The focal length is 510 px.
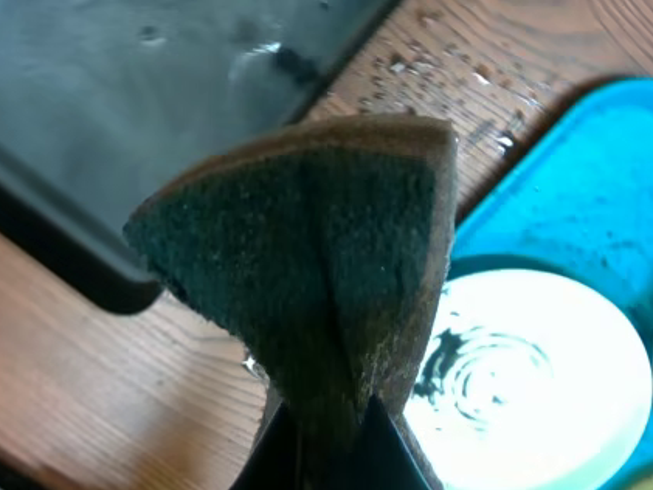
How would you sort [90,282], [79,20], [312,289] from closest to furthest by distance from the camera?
1. [312,289]
2. [79,20]
3. [90,282]

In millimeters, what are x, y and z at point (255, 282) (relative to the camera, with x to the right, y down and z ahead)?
(-11, 6, 79)

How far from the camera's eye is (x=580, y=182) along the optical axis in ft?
0.968

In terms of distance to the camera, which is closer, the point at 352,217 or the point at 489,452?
the point at 352,217

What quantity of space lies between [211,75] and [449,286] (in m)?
0.188

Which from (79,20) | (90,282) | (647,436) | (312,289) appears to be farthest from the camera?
(647,436)

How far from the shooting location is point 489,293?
0.314 m

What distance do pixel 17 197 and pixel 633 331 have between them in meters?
0.385

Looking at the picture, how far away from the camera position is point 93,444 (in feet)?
1.219

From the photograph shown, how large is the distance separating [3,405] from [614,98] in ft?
1.466

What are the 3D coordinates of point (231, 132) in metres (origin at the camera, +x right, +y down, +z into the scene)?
(-0.055, -0.065, 0.292)

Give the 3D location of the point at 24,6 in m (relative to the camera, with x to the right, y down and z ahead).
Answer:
(-0.167, -0.131, 0.274)

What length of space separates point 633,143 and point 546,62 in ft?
0.227

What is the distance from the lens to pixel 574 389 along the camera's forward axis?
333 millimetres

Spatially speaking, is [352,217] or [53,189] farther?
[53,189]

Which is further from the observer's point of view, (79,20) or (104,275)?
(104,275)

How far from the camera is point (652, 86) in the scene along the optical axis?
0.865ft

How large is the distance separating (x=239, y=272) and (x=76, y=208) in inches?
10.66

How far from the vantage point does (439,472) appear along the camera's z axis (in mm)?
360

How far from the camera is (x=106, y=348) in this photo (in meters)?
0.347

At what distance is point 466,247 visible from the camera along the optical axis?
0.309 metres

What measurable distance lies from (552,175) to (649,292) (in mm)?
101

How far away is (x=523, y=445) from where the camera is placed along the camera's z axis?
34.9cm
